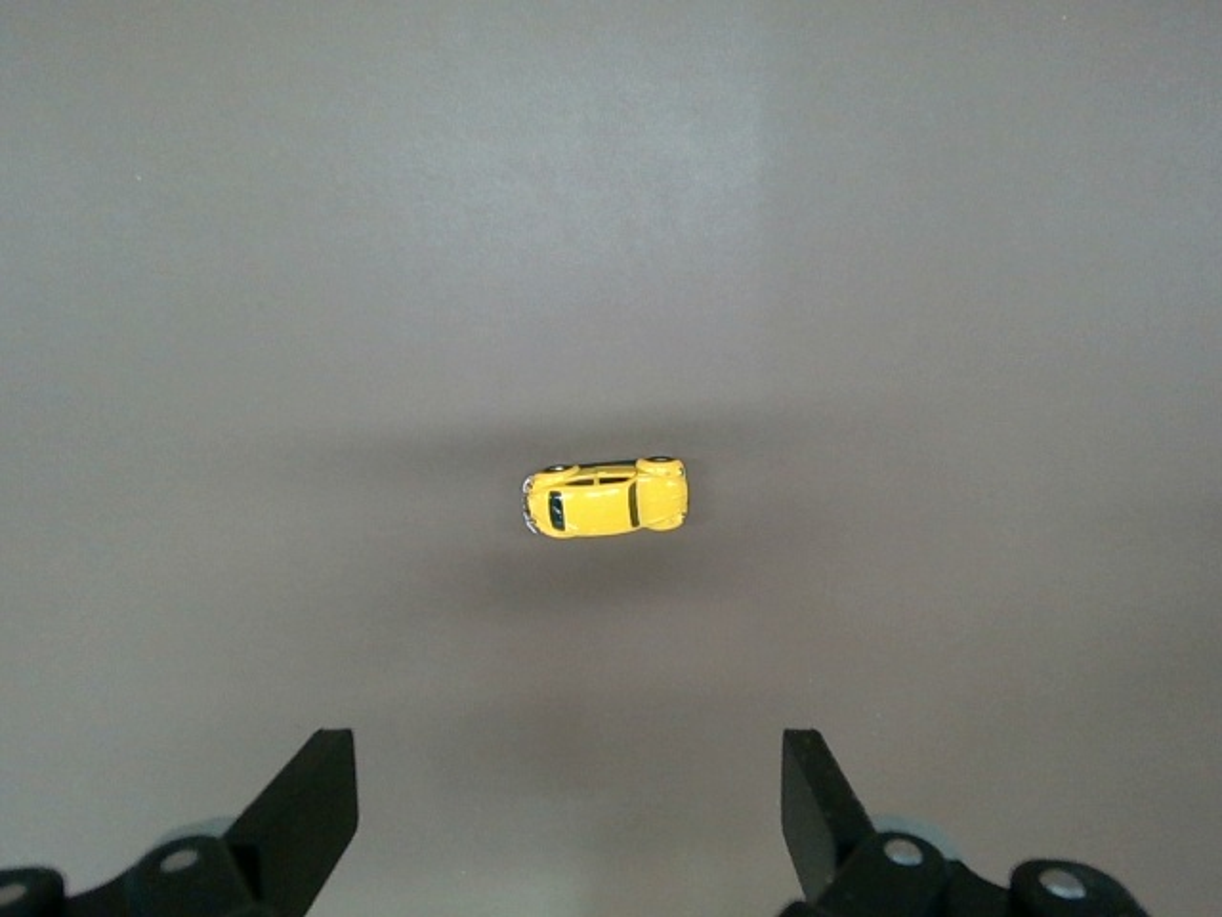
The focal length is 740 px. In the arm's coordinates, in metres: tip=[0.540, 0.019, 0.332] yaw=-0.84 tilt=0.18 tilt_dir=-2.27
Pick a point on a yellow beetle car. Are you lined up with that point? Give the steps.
Yellow beetle car: pixel (608, 497)
Spot straight below the gripper: (587, 423)
Error right in the image ≈ 0.012 m
Error up in the image ≈ -0.039 m
Image right, in the arm's axes = (cos(yaw), sin(yaw)) = (cos(-0.84), sin(-0.84)) = (0.667, -0.745)
Image up, in the arm's axes = (-sin(yaw), cos(yaw)) = (0.745, 0.667)
Move = error right × image right + error up × image up = 0.012 × (0.667, -0.745) + (-0.039) × (0.745, 0.667) = (-0.021, -0.035) m
New position = tip + move = (0.540, 0.019) + (-0.021, -0.035) = (0.519, -0.016) m
Distance to move = √((-0.021)² + (-0.035)²) = 0.041 m
Lined up (within 0.02 m)? 0.041 ≥ 0.02, so no
